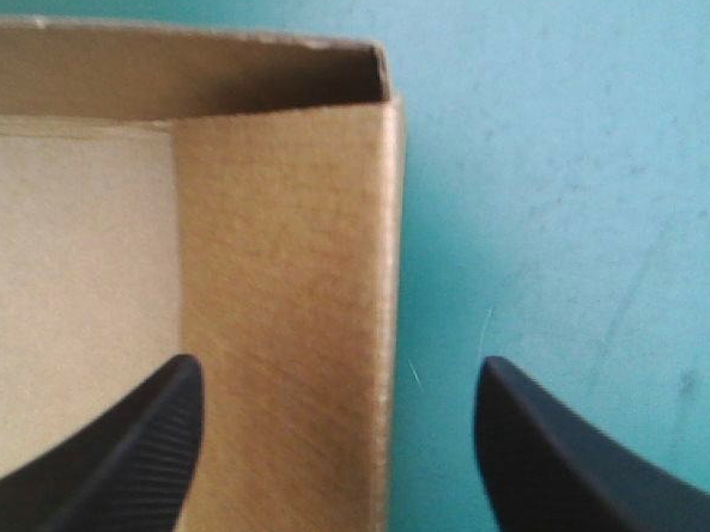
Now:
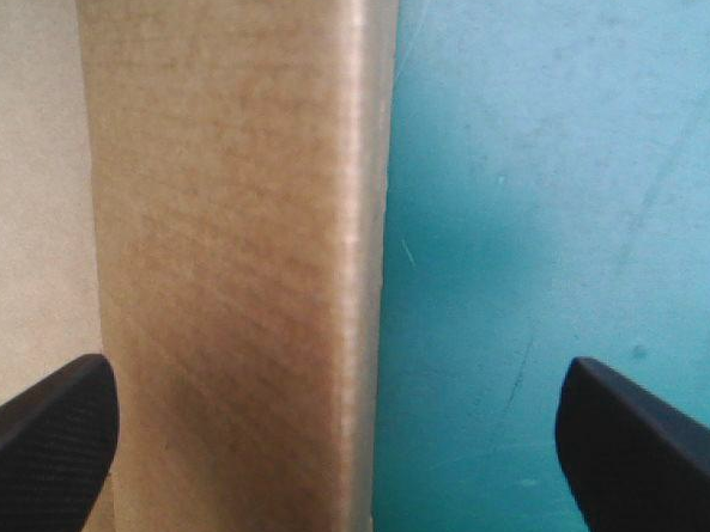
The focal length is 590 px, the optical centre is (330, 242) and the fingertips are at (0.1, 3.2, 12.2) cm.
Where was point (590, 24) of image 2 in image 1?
[558, 190]
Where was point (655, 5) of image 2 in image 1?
[608, 175]
